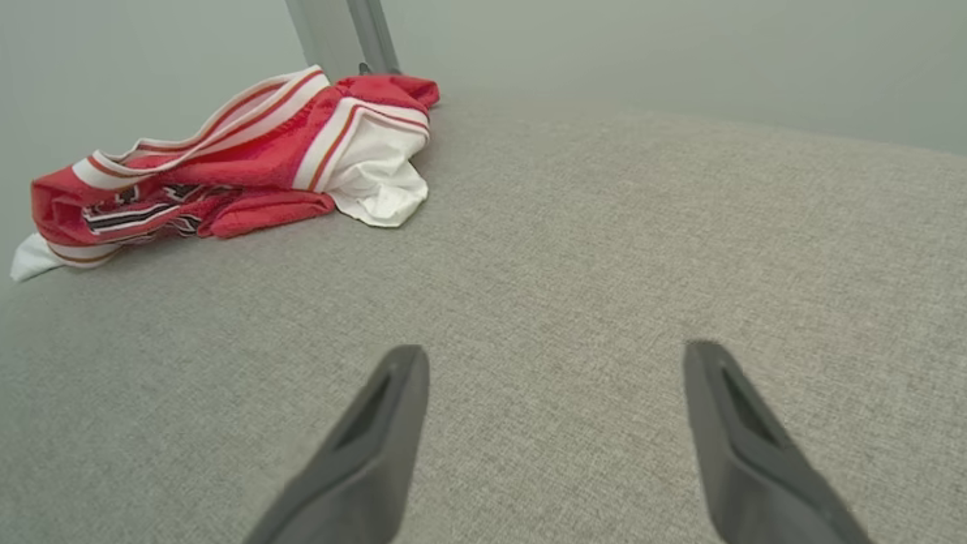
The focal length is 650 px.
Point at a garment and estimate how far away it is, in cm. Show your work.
Pixel: (305, 148)
Opposite edges: (32, 193), (428, 136)
Span in the image = sqrt((428 - 32)**2 + (193 - 136)**2) = 400 px
Real span ~ 23.1 cm
Distance from the camera = focal length * real span / span in the image = 650 * 23.1 / 400 = 37.5 cm
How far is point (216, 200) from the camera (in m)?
0.400
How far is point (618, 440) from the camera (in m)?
0.225
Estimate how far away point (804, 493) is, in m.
0.077
